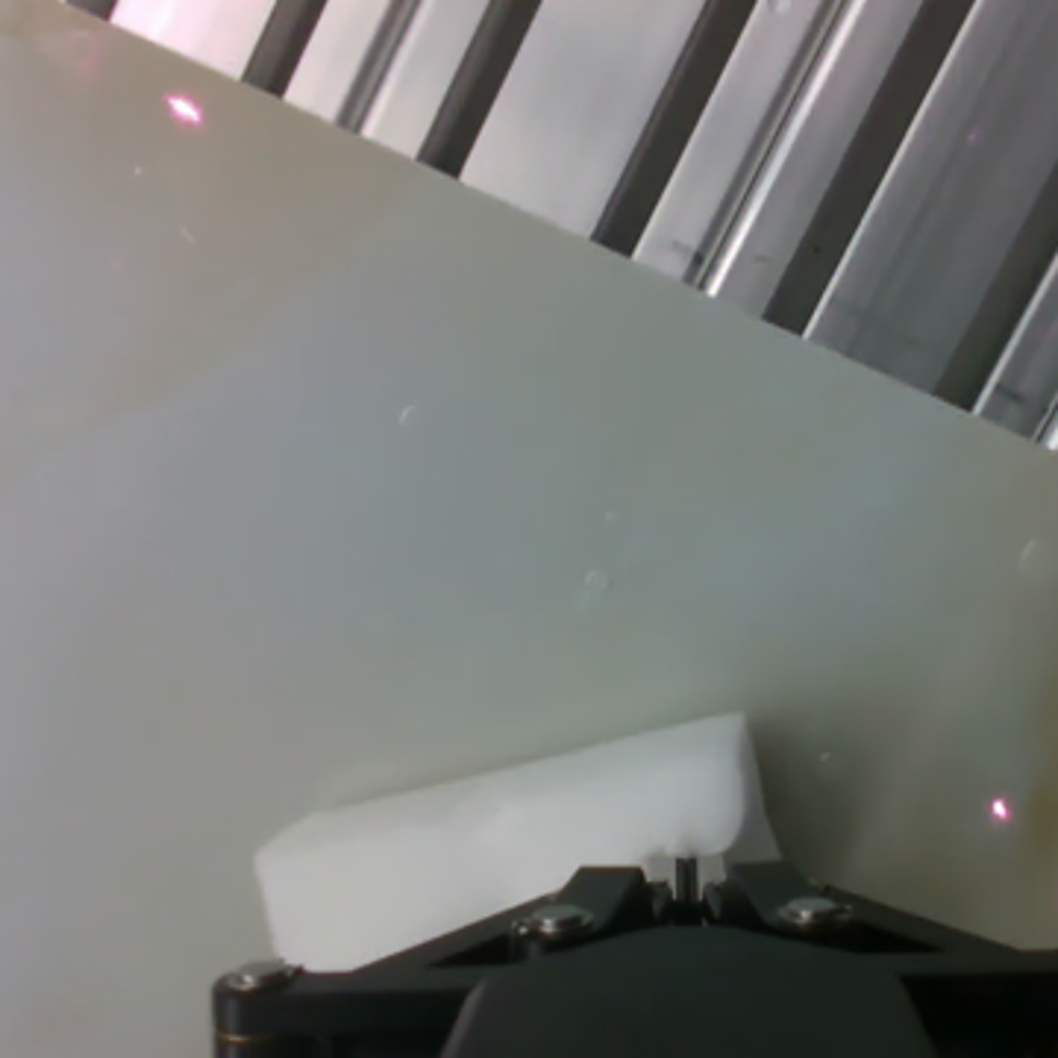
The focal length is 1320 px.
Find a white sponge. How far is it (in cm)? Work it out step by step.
Pixel: (401, 865)
Opposite edges: (264, 907), (759, 788)
Size in pixels = √((759 - 264)² + (907 - 788)²) = 509 px
Physical size ≈ 10.2 cm
Distance from the camera = focal length · physical size / size in pixels = 1320 · 10.2 / 509 = 26.5 cm
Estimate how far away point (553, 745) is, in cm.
28.8
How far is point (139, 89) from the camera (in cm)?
27.7
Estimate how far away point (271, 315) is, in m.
0.28
